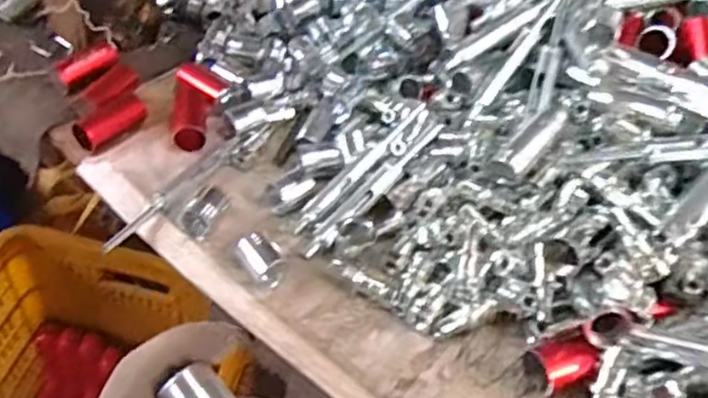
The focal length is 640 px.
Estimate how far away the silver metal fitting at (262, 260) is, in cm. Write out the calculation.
Edges: (243, 236), (278, 283)
Real span ~ 4.2 cm
Span in pixels = sqrt((278 - 243)**2 + (283 - 236)**2) = 59 px
Distance from the camera = focal length * real span / span in pixels = 640 * 4.2 / 59 = 45.6 cm
